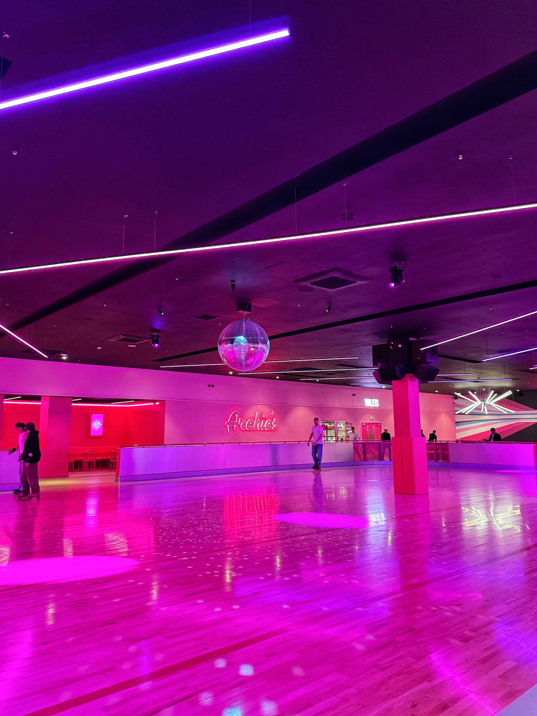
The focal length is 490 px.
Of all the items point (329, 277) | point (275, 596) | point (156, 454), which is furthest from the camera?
point (156, 454)

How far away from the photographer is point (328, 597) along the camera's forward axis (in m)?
3.78

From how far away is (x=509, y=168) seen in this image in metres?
4.55

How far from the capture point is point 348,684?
7.94 feet

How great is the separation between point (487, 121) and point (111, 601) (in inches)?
187

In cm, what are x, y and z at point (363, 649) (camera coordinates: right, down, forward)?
(55, 169, 284)

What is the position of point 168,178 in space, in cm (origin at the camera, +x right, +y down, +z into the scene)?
(-95, -171, 465)

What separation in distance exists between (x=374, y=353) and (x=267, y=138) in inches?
351

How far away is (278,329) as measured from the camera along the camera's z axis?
38.3 ft

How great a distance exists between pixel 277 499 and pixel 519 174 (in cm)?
732

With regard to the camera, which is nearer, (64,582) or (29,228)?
(64,582)

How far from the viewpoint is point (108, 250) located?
6.46m

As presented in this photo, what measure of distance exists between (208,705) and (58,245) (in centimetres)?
560

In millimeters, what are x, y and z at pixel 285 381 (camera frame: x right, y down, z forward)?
(754, 1088, 22205)

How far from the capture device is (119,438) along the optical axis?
22.3 metres

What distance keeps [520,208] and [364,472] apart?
13.9m

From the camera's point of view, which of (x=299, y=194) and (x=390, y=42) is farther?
(x=299, y=194)

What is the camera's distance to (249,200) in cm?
523

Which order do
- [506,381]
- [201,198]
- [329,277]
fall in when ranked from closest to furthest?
1. [201,198]
2. [329,277]
3. [506,381]

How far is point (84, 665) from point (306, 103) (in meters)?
3.94

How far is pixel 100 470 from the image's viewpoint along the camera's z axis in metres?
20.1

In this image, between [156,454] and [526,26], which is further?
[156,454]

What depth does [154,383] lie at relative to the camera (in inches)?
719
